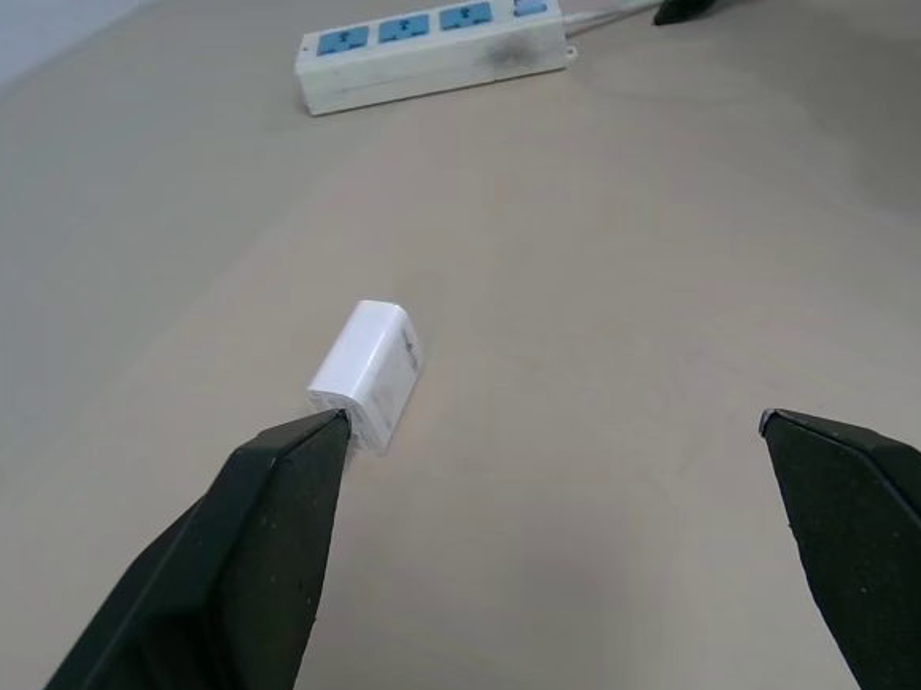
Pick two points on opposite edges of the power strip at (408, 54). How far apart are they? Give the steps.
True span ≈ 16.6 cm
Opposite edges: (298, 76), (564, 25)
Span in pixels = √((564 - 298)² + (76 - 25)²) = 271 px
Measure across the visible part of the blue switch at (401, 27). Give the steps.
True span ≈ 3.2 cm
Opposite edges: (379, 32), (428, 23)
Span in pixels = √((428 - 379)² + (32 - 23)²) = 50 px
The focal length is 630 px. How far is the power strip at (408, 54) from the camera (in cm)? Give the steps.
Distance from the camera = focal length × true span / span in pixels = 630 × 16.6 / 271 = 38.6 cm
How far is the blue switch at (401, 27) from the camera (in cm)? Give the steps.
Distance from the camera = focal length × true span / span in pixels = 630 × 3.2 / 50 = 40.3 cm
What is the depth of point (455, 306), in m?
0.275
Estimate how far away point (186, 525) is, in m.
0.065
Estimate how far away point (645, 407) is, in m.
0.229
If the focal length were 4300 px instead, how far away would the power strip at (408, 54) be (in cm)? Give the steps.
Distance from the camera = focal length × true span / span in pixels = 4300 × 16.6 / 271 = 263.4 cm
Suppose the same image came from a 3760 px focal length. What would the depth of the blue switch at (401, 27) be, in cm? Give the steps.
Distance from the camera = focal length × true span / span in pixels = 3760 × 3.2 / 50 = 240.6 cm
